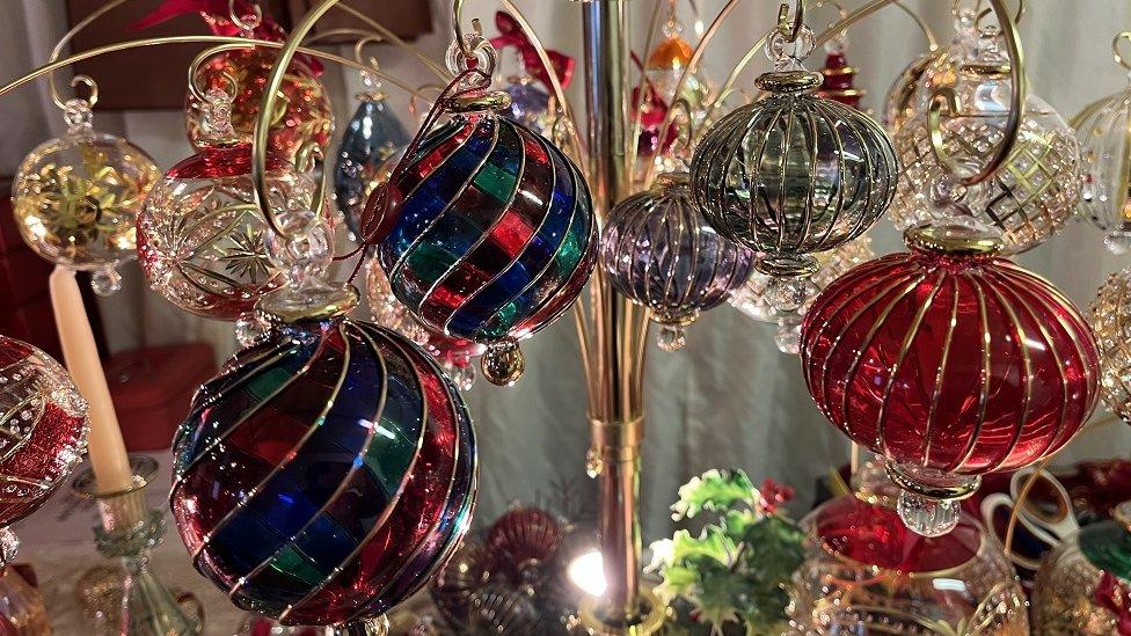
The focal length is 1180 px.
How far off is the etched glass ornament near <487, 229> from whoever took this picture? 351 millimetres
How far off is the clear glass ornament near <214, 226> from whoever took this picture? 409 millimetres
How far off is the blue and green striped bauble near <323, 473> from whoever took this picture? 307 millimetres
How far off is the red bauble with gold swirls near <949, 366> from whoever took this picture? 335 millimetres
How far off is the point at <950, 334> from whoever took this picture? 336 millimetres
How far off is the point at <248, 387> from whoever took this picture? 317 millimetres
